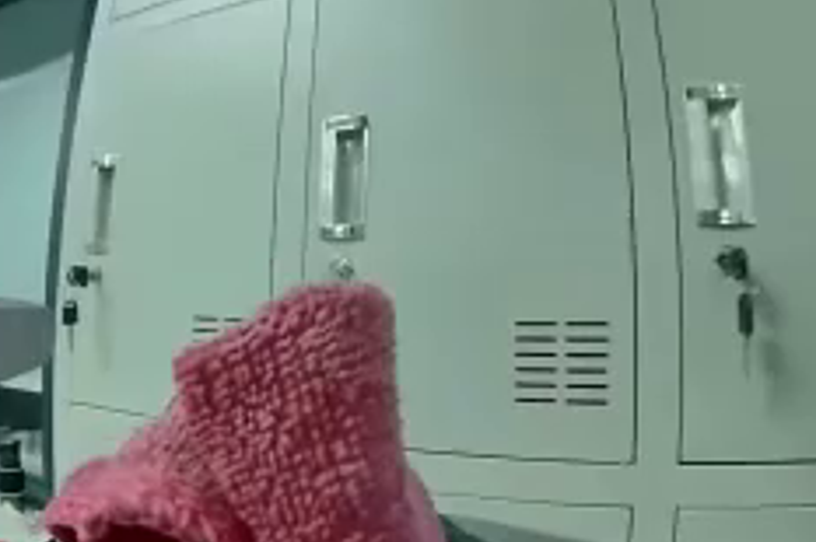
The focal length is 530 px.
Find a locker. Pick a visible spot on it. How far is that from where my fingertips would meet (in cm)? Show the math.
Where the fingertips would meet: pixel (365, 512), depth ~ 10.7 cm
Locker: pixel (471, 134), depth ~ 40.5 cm
Ahead = object depth - fingertip depth = 40.5 - 10.7 = 29.8 cm
Right of the fingertips ~ 6.4 cm
Down from the fingertips ~ -15.5 cm
Total distance = sqrt(ahead**2 + right**2 + down**2) = sqrt(29.8**2 + 6.4**2 + (-15.5)**2) = 34.2 cm
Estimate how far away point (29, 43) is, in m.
1.879
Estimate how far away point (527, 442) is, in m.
0.368
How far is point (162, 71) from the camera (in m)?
0.520
